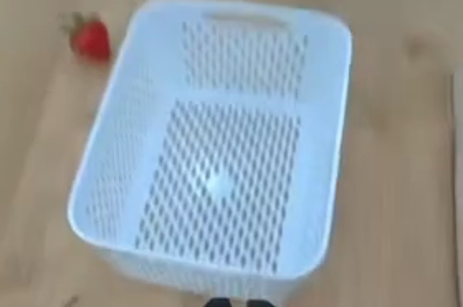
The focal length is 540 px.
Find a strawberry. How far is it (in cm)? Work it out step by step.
Location: (88, 33)
Edges: (85, 15), (91, 59)
Size in pixels = sqrt((91 - 85)^2 + (59 - 15)^2) = 44 px
Real size: about 3.7 cm
Distance from the camera = focal length * real size / size in pixels = 540 * 3.7 / 44 = 45.4 cm
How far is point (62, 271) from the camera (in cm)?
38.6
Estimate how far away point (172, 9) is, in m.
0.38
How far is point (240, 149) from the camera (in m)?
0.42
